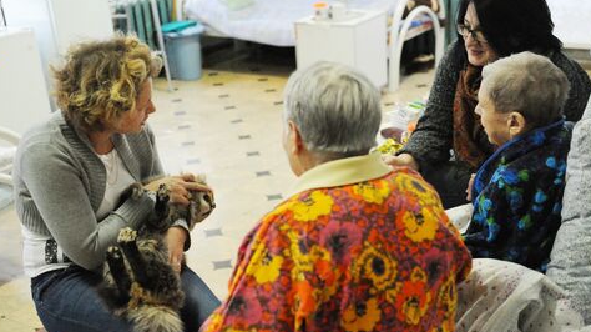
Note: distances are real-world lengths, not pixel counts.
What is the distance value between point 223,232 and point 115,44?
1.68 meters

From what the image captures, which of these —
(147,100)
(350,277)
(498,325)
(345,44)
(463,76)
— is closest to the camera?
(350,277)

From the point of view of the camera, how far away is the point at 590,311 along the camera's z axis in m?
1.65

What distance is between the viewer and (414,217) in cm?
133

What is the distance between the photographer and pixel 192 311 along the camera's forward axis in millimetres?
2008

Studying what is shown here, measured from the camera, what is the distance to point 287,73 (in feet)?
20.8

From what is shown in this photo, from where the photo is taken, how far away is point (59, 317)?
1.90 meters

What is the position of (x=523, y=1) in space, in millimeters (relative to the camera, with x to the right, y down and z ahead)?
(679, -489, 2273)

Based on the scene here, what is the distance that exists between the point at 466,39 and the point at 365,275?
131 cm

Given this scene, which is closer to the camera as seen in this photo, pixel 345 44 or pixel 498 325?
pixel 498 325

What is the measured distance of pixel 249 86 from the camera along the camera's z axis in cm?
600

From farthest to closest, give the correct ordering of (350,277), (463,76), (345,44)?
(345,44) > (463,76) > (350,277)

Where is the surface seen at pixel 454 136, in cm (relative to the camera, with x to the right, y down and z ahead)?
(53, -10, 254)

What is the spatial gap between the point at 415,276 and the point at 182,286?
0.92 meters

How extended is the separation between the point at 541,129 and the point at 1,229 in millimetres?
2837

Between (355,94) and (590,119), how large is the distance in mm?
762

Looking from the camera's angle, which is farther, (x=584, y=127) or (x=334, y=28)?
(x=334, y=28)

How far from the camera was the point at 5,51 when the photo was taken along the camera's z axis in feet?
14.7

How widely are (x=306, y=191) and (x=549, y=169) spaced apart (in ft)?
2.37

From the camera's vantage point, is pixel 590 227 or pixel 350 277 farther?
pixel 590 227

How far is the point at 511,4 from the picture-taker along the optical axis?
227 cm

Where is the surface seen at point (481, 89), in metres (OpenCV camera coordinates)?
(0.46, -0.19, 1.88)

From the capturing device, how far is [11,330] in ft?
9.41
